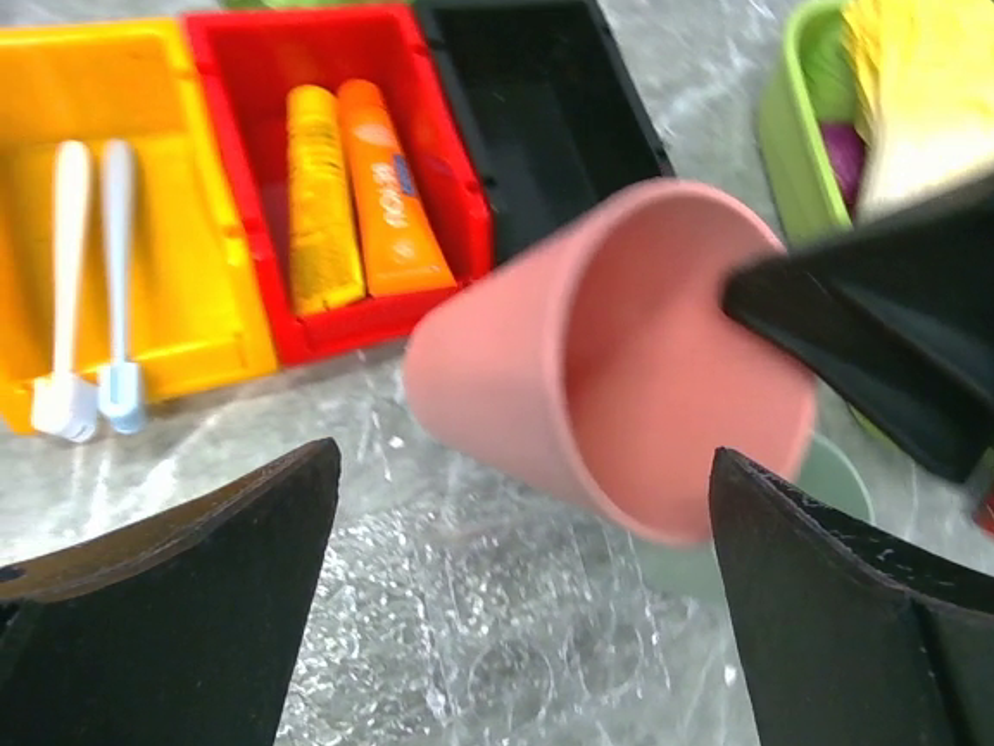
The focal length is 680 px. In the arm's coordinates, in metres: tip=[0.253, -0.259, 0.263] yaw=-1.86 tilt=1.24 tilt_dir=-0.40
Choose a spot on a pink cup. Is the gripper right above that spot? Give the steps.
Pink cup: at (589, 372)
Going straight down, the gripper lands at: (394, 551)
Gap right in the picture ≈ 0.042 m
Gap up in the picture ≈ 0.050 m
Picture right, in the arm's axes = (cos(yaw), sin(yaw)) = (cos(-1.86), sin(-1.86)) = (-0.285, -0.958)
Picture up, in the arm's axes = (-sin(yaw), cos(yaw)) = (0.958, -0.285)
Move = gap right × picture right + gap up × picture up = 0.042 × (-0.285, -0.958) + 0.050 × (0.958, -0.285) = (0.036, -0.054) m
Goal = tip + move = (0.253, -0.259) + (0.036, -0.054) = (0.289, -0.313) m
Length of the move = √(0.036² + (-0.054)²) = 0.065 m
Lined up (within 0.02 m)? 0.065 ≥ 0.02, so no
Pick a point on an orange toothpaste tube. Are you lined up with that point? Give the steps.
Orange toothpaste tube: at (404, 259)
Going straight down, the gripper lands at: (394, 551)
Gap right in the picture ≈ -0.014 m
Gap up in the picture ≈ 0.153 m
Picture right, in the arm's axes = (cos(yaw), sin(yaw)) = (cos(-1.86), sin(-1.86)) = (-0.285, -0.958)
Picture up, in the arm's axes = (-sin(yaw), cos(yaw)) = (0.958, -0.285)
Move = gap right × picture right + gap up × picture up = -0.014 × (-0.285, -0.958) + 0.153 × (0.958, -0.285) = (0.151, -0.030) m
Goal = tip + move = (0.253, -0.259) + (0.151, -0.030) = (0.404, -0.289) m
Length of the move = √(0.151² + (-0.030)²) = 0.154 m
Lined up (within 0.02 m)? 0.154 ≥ 0.02, so no
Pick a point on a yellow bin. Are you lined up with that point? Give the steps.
Yellow bin: at (94, 83)
Going straight down, the gripper lands at: (394, 551)
Gap right in the picture ≈ -0.180 m
Gap up in the picture ≈ 0.222 m
Picture right, in the arm's axes = (cos(yaw), sin(yaw)) = (cos(-1.86), sin(-1.86)) = (-0.285, -0.958)
Picture up, in the arm's axes = (-sin(yaw), cos(yaw)) = (0.958, -0.285)
Move = gap right × picture right + gap up × picture up = -0.180 × (-0.285, -0.958) + 0.222 × (0.958, -0.285) = (0.264, 0.109) m
Goal = tip + move = (0.253, -0.259) + (0.264, 0.109) = (0.517, -0.150) m
Length of the move = √(0.264² + 0.109²) = 0.286 m
Lined up (within 0.02 m)? 0.286 ≥ 0.02, so no
